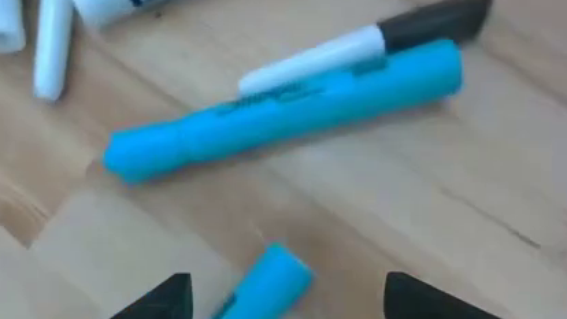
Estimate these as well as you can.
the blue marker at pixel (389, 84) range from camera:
14.0 cm
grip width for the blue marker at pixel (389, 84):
1.7 cm
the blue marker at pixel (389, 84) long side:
12.0 cm
